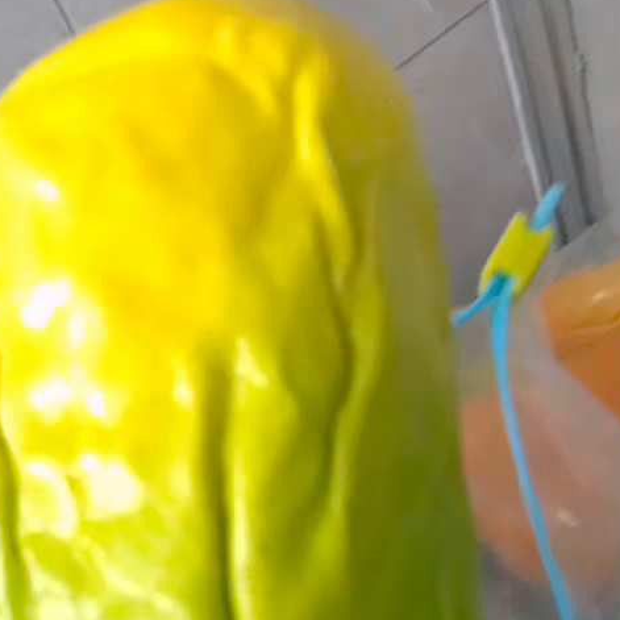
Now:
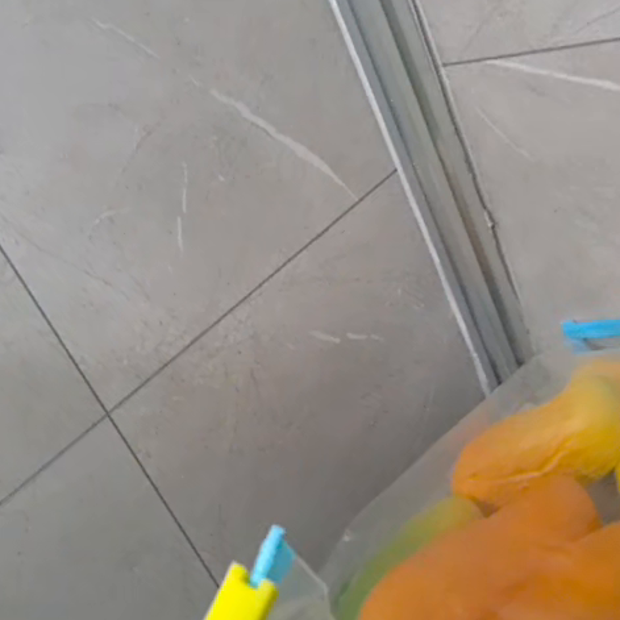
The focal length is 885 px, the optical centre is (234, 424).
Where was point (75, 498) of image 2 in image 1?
hidden
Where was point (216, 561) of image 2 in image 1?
hidden
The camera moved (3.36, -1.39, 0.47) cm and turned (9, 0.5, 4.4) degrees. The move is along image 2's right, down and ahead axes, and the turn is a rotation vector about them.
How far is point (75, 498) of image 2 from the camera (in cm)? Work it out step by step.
In image 1: hidden, so can't triangulate
Depth by eye ~ 56.3 cm
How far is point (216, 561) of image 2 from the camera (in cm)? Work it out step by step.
In image 1: hidden, so can't triangulate
Depth by eye ~ 62.0 cm
